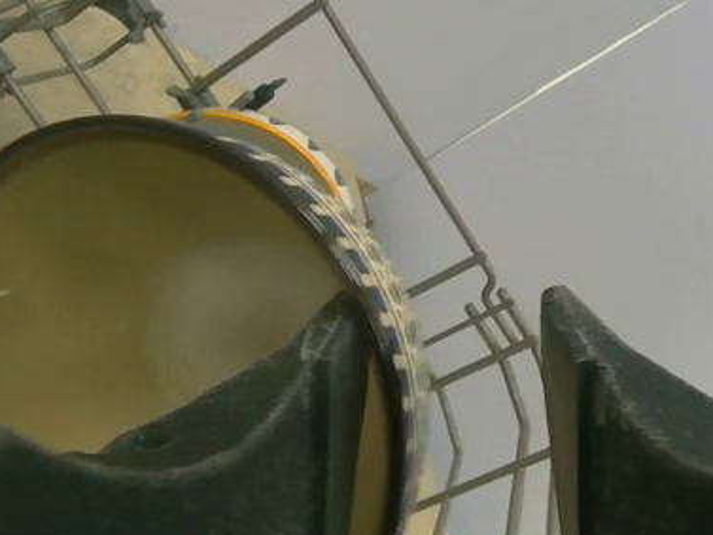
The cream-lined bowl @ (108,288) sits 7.6 centimetres from the gripper's fingertips.
